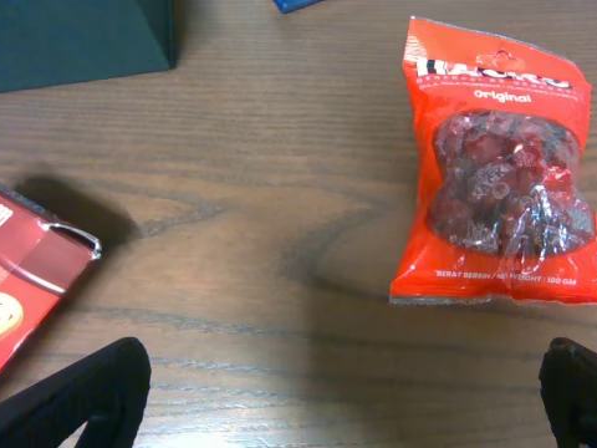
[request] Which way should the gripper drift, right or left, to steer clear of the red snack bag at column 511, row 240?
[reply] left
[request] Pushed sideways the short way to the frame's border, which border does the red packet at column 19, row 254 hit, left or right?
[reply] left
